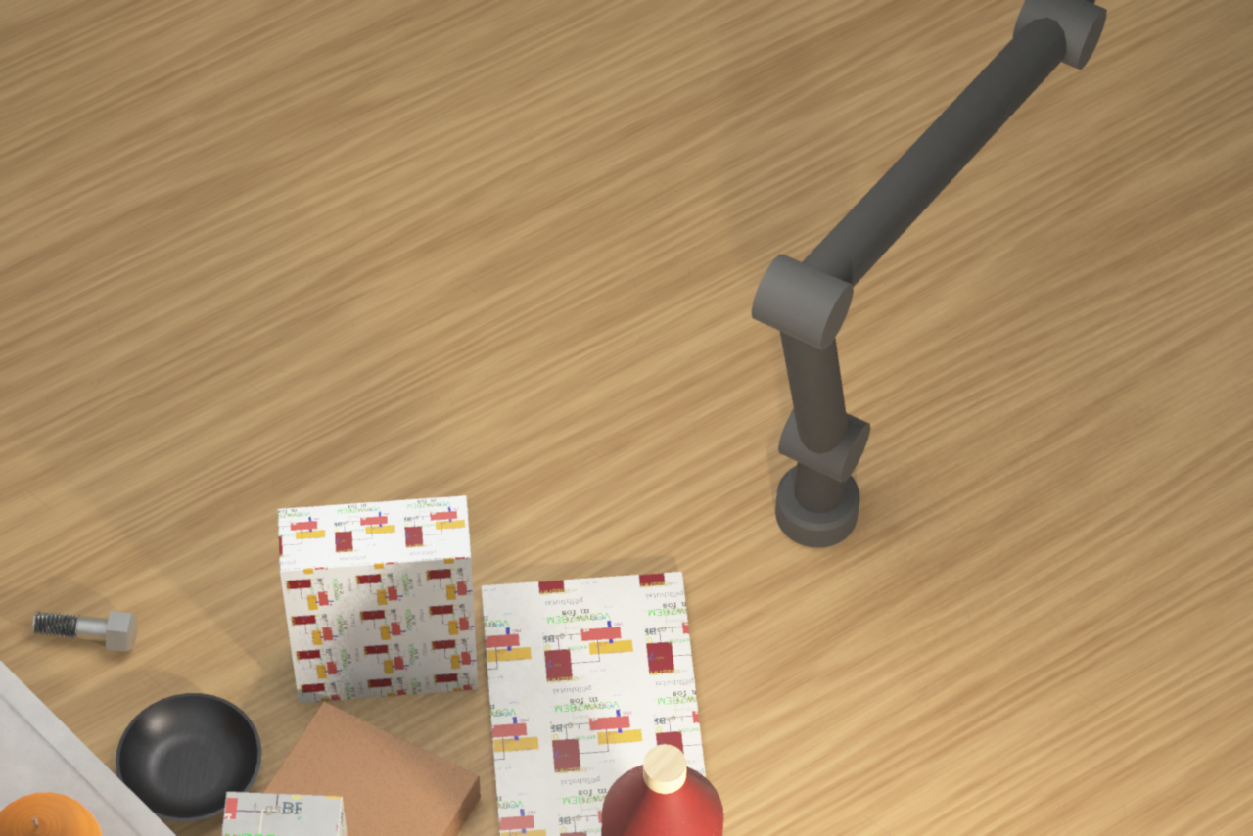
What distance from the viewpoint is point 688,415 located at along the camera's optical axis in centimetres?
286.6

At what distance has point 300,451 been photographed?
284.0cm

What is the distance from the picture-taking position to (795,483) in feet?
9.104

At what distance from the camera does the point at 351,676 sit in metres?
2.675

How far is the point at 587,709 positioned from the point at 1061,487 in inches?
18.12

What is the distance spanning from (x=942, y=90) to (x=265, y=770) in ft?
3.010

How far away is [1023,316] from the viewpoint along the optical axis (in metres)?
2.928

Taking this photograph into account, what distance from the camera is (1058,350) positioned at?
2.908 metres

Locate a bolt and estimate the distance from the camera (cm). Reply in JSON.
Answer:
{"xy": [90, 627], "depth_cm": 271.3}

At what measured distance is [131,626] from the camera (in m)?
2.709

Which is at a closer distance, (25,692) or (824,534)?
(25,692)

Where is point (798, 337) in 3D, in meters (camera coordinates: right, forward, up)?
(0.126, 2.444, 0.059)

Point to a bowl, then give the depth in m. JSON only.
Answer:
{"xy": [189, 756], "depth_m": 2.670}

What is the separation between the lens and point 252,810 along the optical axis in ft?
8.154

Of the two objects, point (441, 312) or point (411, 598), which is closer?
point (411, 598)

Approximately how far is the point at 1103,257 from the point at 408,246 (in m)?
0.619

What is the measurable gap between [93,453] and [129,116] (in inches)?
14.58

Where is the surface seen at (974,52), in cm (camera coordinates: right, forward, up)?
(32.4, 309.8, 34.0)

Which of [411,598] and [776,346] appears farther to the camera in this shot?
[776,346]
